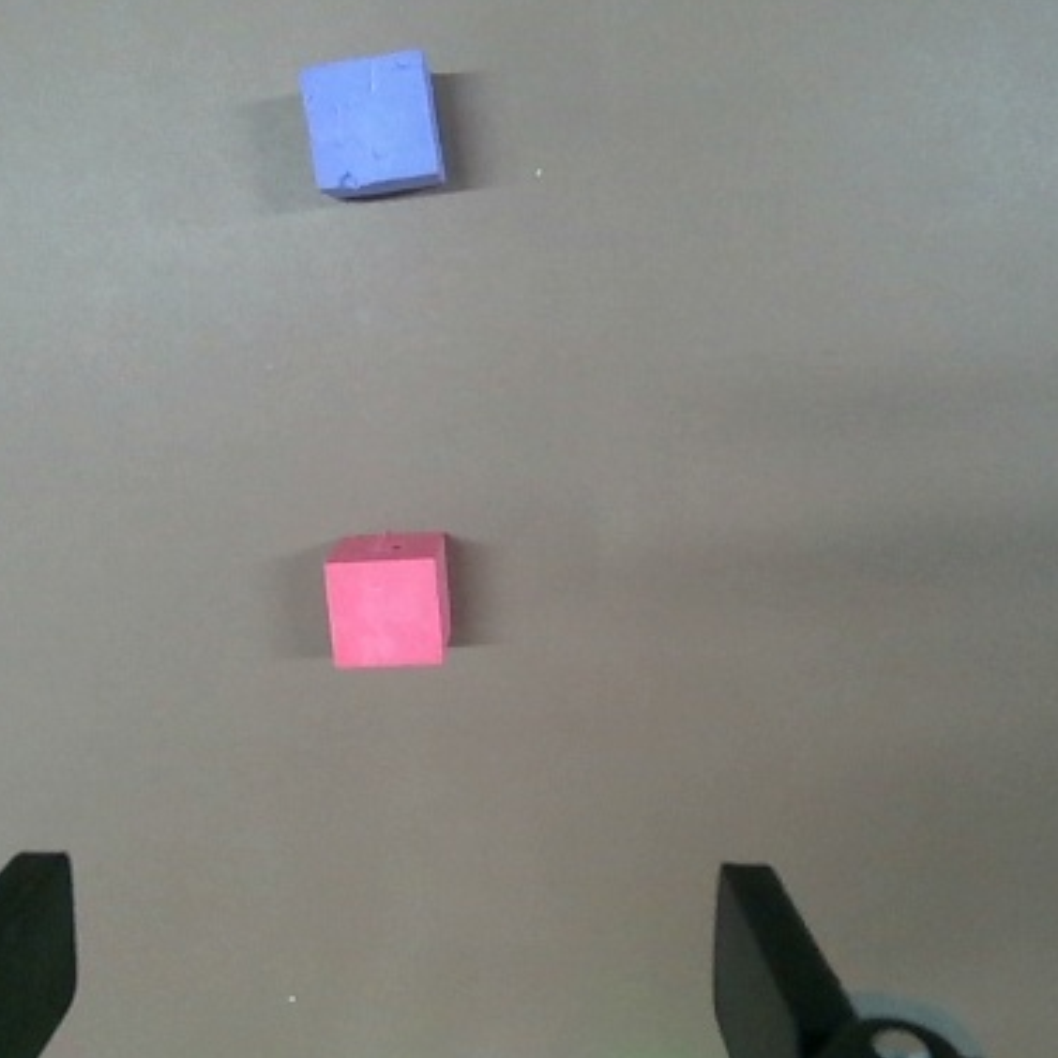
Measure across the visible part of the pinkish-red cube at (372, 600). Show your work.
Physical size ~ 6.6 cm
Edge pixels: (328, 603), (451, 597)
Size in pixels = sqrt((451 - 328)**2 + (603 - 597)**2) = 123 px
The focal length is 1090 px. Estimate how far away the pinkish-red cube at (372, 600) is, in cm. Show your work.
Depth = focal length * physical size / size in pixels = 1090 * 6.6 / 123 = 58.5 cm
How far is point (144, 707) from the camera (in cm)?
66.0
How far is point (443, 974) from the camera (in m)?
0.689
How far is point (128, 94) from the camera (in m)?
0.587
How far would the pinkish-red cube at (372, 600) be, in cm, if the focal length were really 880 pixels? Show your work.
Depth = focal length * physical size / size in pixels = 880 * 6.6 / 123 = 47.2 cm
